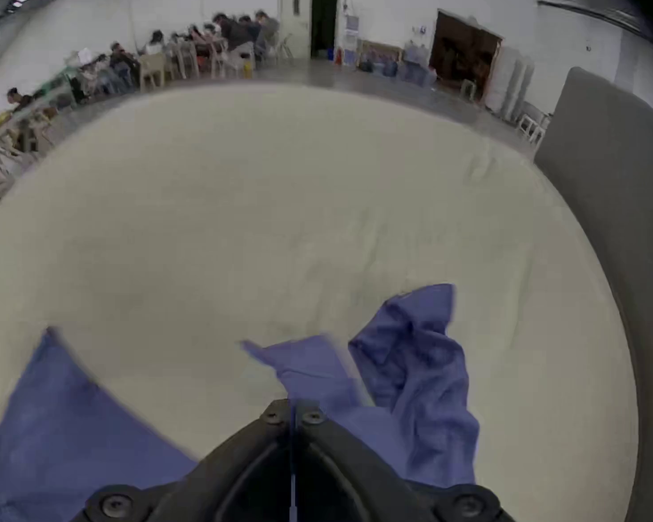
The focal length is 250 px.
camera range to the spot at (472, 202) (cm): 42.8
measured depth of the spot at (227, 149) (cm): 44.6
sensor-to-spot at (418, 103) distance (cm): 324.8
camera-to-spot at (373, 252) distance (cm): 30.7
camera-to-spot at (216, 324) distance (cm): 22.2
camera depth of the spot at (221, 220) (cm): 31.3
